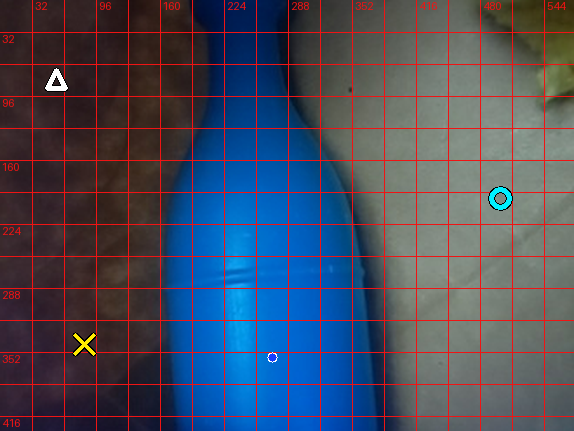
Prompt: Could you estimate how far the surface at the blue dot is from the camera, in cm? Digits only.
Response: 8.5

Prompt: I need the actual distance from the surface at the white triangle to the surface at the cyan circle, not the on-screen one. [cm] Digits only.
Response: 7.5

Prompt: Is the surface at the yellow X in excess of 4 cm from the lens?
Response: Yes.

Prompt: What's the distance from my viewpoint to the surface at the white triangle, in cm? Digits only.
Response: 9.8

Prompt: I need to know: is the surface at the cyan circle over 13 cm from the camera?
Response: No.

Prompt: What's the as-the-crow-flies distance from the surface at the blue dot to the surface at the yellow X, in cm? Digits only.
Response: 4.1

